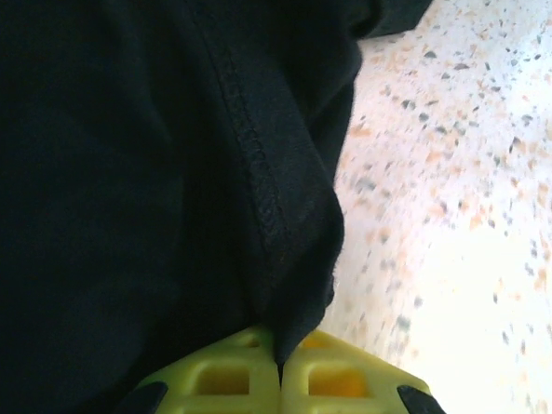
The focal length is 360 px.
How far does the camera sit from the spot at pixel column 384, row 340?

Roughly 4 in from the viewpoint.

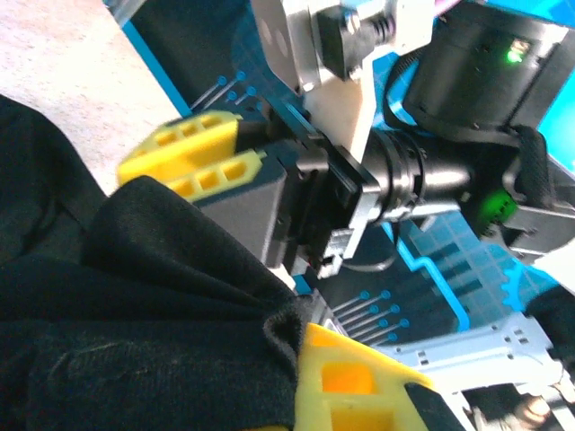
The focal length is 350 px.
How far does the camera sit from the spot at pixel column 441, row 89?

Roughly 7 in from the viewpoint.

